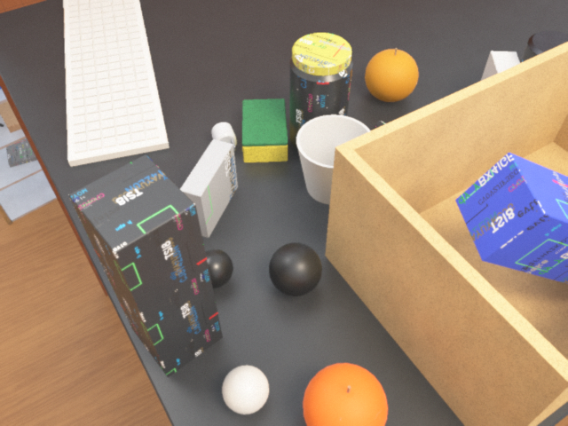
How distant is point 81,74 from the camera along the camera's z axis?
0.81 meters

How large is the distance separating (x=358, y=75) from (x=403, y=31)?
15.1 cm

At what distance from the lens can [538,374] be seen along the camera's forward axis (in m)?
0.37

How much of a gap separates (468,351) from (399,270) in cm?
8.7

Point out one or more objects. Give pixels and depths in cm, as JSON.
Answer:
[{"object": "ball", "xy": [245, 390], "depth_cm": 47.5}, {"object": "keyboard", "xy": [109, 82], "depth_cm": 80.2}]

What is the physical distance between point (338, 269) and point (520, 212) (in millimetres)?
218

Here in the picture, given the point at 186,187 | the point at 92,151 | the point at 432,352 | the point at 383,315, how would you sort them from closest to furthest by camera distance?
the point at 432,352, the point at 383,315, the point at 186,187, the point at 92,151

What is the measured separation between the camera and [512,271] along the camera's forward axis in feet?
1.96

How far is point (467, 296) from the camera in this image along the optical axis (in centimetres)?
40.4

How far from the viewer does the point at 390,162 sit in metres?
0.53

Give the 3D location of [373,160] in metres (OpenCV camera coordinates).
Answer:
(0.085, -0.050, 0.513)

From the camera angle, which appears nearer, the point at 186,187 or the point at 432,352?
the point at 432,352

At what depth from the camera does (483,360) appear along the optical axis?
16.61 inches

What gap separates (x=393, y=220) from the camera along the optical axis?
0.45 meters

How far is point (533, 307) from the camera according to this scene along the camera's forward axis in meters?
0.57

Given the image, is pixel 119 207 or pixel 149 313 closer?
pixel 119 207

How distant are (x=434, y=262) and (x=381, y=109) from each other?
0.41 m

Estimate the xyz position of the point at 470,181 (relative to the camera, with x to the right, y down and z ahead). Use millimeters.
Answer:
(233, -39, 670)
